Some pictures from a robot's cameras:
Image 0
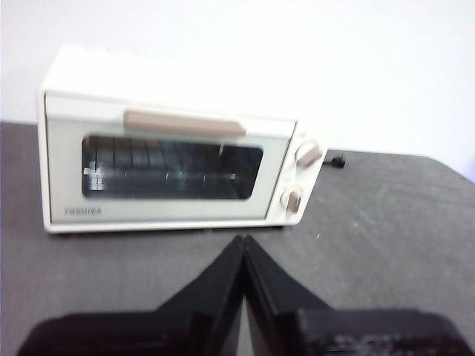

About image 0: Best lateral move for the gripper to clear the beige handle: right.
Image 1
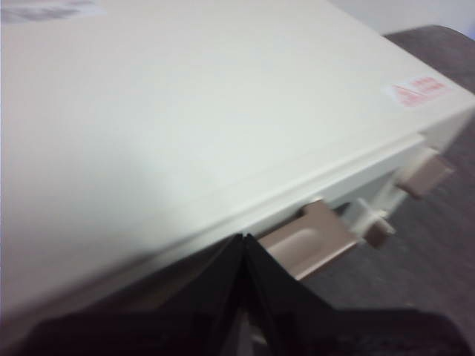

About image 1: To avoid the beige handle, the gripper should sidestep left.
